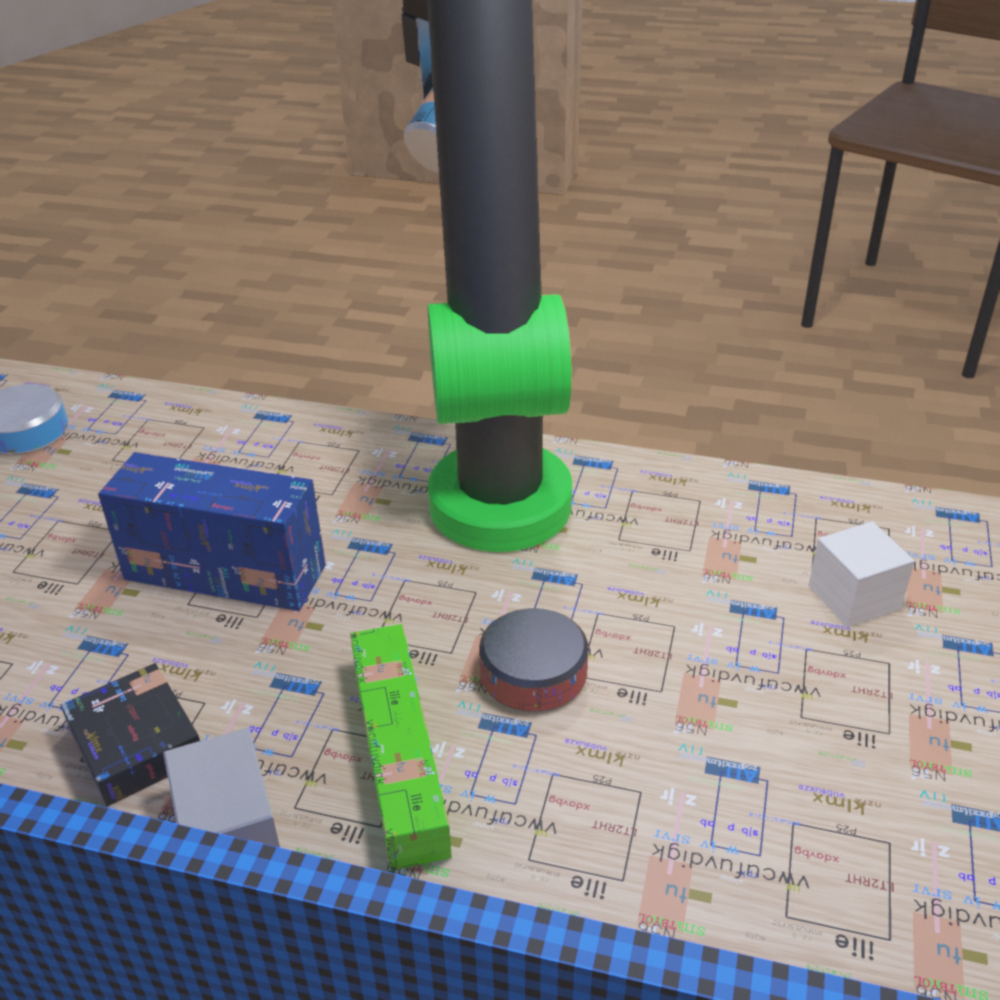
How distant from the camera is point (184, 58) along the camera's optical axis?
14.083 feet

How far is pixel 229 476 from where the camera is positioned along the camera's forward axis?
0.941 meters

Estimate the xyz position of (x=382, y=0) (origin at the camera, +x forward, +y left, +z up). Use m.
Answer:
(3.042, 0.317, 1.346)

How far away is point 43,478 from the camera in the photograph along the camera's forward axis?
110.6 centimetres

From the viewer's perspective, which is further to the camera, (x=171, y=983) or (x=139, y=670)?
(x=139, y=670)

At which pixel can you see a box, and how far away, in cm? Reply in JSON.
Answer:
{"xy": [128, 731], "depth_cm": 81.8}

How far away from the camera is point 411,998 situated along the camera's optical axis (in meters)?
0.463

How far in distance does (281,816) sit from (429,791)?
114mm

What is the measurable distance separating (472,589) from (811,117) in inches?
126.43

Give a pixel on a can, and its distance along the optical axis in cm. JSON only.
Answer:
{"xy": [533, 659], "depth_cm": 85.9}

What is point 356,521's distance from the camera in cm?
104.6

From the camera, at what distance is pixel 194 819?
740mm

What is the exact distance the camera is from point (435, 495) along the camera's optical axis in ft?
3.341

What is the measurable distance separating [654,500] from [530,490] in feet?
0.424

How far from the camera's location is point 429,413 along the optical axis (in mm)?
2397

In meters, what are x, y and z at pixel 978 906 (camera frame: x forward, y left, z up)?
(0.730, -0.310, -0.263)

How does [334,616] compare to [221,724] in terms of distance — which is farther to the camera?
[334,616]

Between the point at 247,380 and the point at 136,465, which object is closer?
the point at 136,465

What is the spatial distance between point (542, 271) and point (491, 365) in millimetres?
2045
